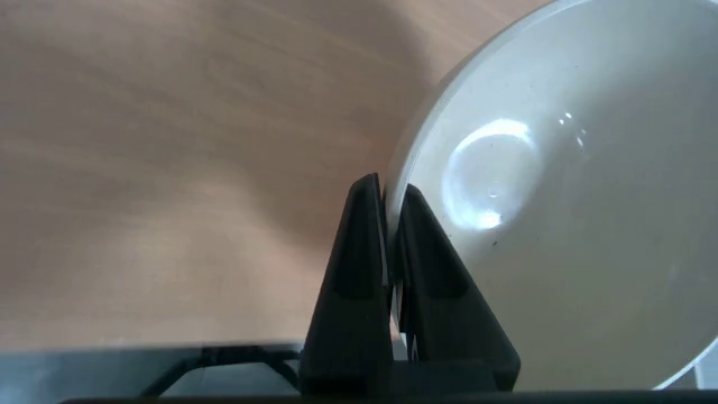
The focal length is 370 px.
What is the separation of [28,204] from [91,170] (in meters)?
0.020

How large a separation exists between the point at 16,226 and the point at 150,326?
0.165 ft

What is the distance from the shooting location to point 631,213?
152mm

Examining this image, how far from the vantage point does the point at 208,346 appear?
135 mm

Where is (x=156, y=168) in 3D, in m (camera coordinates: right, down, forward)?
(-0.074, -0.013, 0.132)

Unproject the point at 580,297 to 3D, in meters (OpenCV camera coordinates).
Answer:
(0.094, 0.039, 0.154)

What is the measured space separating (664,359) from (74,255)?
209 mm

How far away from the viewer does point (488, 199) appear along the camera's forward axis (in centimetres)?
15.8

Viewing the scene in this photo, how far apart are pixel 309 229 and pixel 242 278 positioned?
0.116ft

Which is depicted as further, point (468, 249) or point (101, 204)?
point (468, 249)

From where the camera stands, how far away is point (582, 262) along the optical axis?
0.519 feet

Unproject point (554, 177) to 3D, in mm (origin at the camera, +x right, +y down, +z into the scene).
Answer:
(85, -12, 159)

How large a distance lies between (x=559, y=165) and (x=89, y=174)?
0.180 m

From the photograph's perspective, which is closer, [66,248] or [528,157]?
[66,248]

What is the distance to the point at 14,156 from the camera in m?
0.111

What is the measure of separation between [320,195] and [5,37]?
4.67 inches

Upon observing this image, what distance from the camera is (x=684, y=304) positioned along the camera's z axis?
13.8 cm

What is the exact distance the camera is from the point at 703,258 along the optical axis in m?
0.138

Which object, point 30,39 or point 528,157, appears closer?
point 30,39

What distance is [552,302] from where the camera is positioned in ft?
0.508

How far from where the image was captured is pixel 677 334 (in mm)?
135
